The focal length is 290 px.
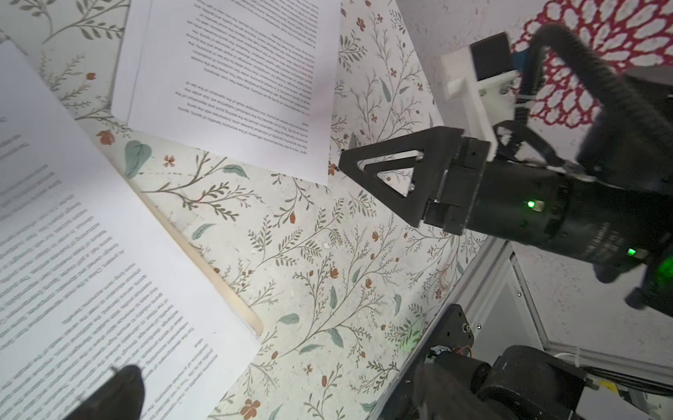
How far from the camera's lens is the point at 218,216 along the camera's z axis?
25.7 cm

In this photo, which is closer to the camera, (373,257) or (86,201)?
(86,201)

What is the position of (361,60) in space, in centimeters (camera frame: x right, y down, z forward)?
(3.0, -19.1, 41.3)

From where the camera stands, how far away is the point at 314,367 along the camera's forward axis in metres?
0.31

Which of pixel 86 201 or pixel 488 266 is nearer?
pixel 86 201

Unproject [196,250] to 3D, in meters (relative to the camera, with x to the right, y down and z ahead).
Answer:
(-0.126, 0.034, 0.241)

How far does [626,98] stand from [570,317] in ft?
1.95

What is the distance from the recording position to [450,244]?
1.647 feet

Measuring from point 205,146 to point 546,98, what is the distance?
1.623ft

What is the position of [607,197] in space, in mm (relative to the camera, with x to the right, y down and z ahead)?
(174, -7, 227)

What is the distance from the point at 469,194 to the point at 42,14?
340mm

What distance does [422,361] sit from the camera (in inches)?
16.09

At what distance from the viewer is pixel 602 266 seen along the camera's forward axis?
0.780ft

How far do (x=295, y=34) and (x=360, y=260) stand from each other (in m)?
0.27

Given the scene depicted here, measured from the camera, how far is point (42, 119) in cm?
17.6

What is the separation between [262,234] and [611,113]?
0.26m

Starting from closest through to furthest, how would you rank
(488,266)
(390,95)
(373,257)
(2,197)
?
(2,197)
(373,257)
(390,95)
(488,266)

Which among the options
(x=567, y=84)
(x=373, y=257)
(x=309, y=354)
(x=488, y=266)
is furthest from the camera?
(x=488, y=266)

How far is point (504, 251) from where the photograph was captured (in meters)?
0.62

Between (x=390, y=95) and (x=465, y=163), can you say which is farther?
(x=390, y=95)

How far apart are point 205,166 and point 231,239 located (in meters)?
0.07

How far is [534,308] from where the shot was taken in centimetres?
68.2

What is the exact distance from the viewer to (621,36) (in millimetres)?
424
